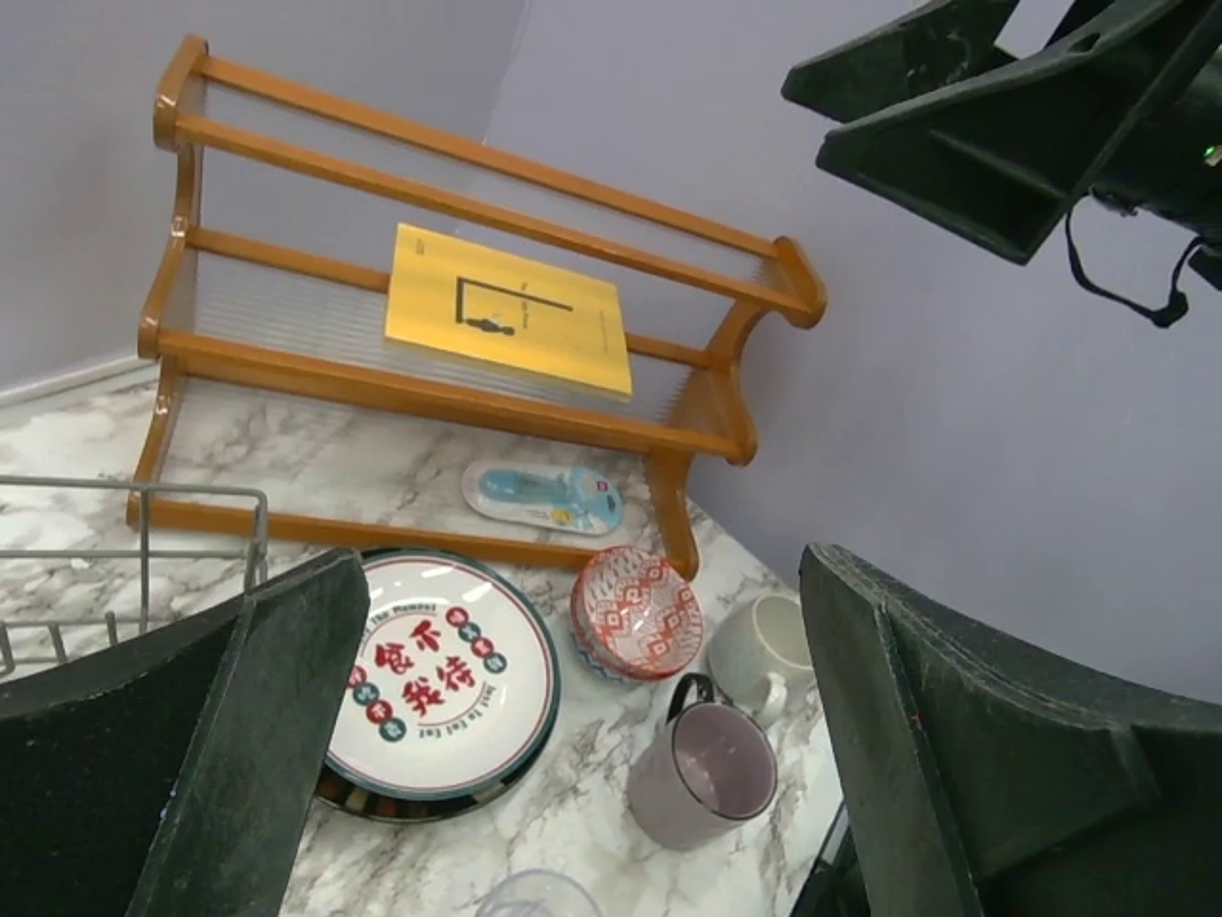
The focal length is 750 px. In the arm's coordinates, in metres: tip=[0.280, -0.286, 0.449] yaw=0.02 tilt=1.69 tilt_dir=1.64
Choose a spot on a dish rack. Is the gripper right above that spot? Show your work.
Dish rack: pixel (252, 553)
Where the gripper would land: below the image
Gap right in the image ~ -0.096 m
Gap up in the image ~ 0.186 m
Image right, in the arm's axes = (cos(yaw), sin(yaw)) = (cos(0.02), sin(0.02)) = (1.000, 0.020)
Image up, in the arm's axes = (-sin(yaw), cos(yaw)) = (-0.020, 1.000)
Move = gap right * image right + gap up * image up = -0.096 * (1.000, 0.020) + 0.186 * (-0.020, 1.000) = (-0.100, 0.184) m
New position = tip + move = (0.280, -0.286) + (-0.100, 0.184) = (0.180, -0.102) m
Length of the move = sqrt((-0.100)**2 + 0.184**2) = 0.209 m
Lined up (within 0.02 m)? 0.209 >= 0.02, so no
